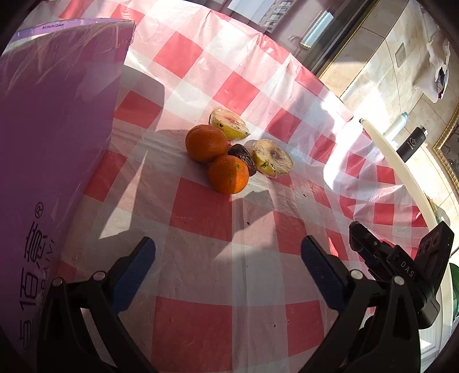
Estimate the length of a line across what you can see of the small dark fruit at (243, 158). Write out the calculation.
Physical size ≈ 4.1 cm
Edges: (231, 146), (256, 171)
Apparent size = sqrt((256 - 231)^2 + (171 - 146)^2) = 35 px
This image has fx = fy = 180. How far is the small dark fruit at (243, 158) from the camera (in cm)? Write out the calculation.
Distance from the camera = focal length * physical size / apparent size = 180 * 4.1 / 35 = 21.1 cm
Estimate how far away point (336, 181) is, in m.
0.353
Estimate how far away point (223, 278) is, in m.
0.124
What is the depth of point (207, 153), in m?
0.172
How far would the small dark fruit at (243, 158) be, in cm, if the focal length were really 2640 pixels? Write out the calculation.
Distance from the camera = focal length * physical size / apparent size = 2640 * 4.1 / 35 = 309.3 cm
